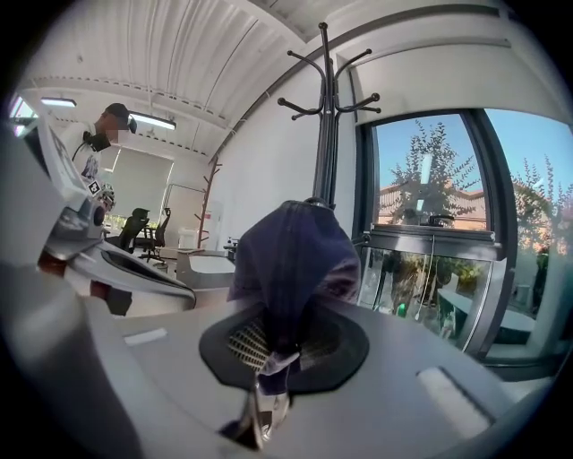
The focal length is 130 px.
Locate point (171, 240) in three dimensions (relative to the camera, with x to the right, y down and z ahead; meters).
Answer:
(-2.714, 0.301, 2.550)

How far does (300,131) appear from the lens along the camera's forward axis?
0.754m

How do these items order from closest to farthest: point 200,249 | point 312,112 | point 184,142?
point 312,112
point 200,249
point 184,142

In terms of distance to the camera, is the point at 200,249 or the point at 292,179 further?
the point at 200,249

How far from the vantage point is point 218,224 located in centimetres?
159.9

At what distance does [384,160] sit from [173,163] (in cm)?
404.8

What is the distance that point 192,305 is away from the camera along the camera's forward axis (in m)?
0.100

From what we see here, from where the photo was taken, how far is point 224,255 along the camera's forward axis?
1.070m

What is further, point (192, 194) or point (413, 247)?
point (192, 194)

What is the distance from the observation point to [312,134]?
0.669 meters

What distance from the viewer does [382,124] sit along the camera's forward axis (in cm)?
63.3

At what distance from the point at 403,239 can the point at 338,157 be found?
1.596 ft

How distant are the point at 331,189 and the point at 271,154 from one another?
2.798ft

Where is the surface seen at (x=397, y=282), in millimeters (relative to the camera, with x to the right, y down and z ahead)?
(584, 295, 579)

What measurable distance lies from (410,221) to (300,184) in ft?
1.910

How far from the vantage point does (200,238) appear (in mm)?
1194

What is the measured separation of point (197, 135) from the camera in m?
2.277

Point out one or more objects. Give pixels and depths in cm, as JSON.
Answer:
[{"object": "stand", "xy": [326, 116], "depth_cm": 27.1}]
